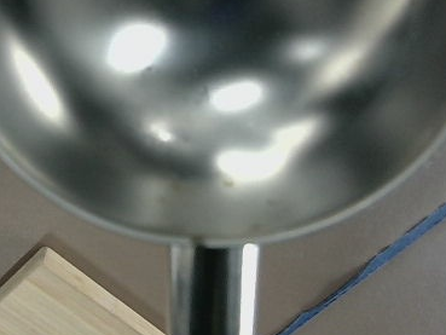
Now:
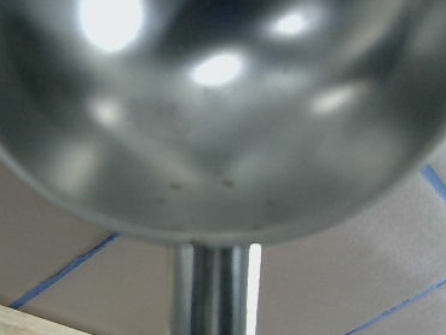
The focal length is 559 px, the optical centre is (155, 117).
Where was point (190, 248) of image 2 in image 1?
moved
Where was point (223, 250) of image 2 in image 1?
moved
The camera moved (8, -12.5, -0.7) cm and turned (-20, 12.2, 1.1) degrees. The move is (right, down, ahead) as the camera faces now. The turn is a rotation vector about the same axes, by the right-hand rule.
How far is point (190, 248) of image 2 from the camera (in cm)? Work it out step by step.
Same point in image 1: it moved, so can't triangulate
Depth ~ 11.1 cm
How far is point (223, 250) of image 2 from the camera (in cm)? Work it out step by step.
Same point in image 1: it moved, so can't triangulate
Depth ~ 10.9 cm
